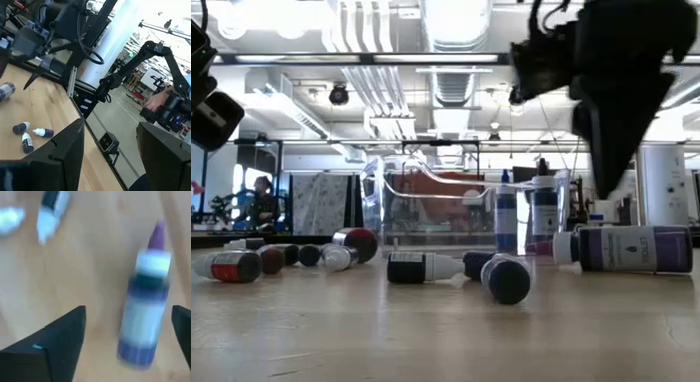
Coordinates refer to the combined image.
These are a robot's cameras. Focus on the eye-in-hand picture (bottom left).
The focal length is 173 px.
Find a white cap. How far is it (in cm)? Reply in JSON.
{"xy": [153, 264], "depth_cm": 13.2}
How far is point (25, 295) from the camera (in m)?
0.168
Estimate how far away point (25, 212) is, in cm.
15.1
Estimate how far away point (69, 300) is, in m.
0.168
